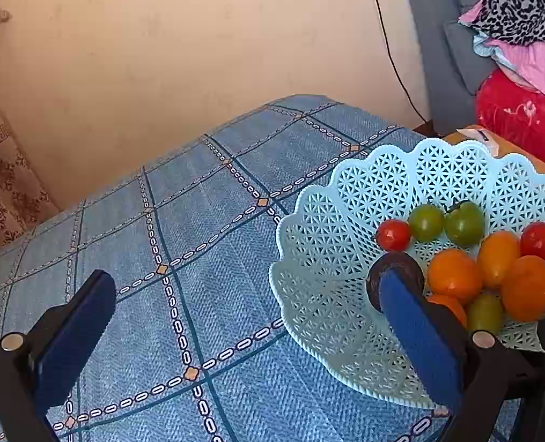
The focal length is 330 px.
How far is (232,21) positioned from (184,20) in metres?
0.17

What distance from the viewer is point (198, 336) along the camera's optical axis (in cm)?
25.6

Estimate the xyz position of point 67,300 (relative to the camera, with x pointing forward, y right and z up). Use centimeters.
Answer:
(32.5, -23.5, -10.1)

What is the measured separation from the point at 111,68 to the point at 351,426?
1.13 metres

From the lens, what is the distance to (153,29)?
0.90 metres

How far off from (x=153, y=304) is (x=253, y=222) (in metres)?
0.13

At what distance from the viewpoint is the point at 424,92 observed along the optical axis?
56.49 inches

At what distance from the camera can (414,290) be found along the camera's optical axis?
97 millimetres

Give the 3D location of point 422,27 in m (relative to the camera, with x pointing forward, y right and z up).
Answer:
(1.180, 0.699, 0.834)

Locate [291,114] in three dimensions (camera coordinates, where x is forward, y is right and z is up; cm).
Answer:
(48.7, 3.0, 16.2)

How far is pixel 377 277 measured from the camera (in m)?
0.20

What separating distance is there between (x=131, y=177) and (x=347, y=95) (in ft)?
3.44

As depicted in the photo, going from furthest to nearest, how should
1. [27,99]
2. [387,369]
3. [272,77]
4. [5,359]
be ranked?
[272,77] > [27,99] > [387,369] > [5,359]

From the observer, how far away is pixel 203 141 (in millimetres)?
535

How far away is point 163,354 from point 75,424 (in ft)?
0.35

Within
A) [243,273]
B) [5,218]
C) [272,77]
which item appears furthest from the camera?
[272,77]

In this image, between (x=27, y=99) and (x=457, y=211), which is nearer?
(x=457, y=211)

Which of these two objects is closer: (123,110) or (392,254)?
(392,254)

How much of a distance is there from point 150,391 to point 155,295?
10.4 centimetres

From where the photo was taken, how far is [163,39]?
3.056ft

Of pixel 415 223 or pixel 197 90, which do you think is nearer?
pixel 415 223

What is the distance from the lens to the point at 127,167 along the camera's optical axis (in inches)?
43.86

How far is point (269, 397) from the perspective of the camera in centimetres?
20.2
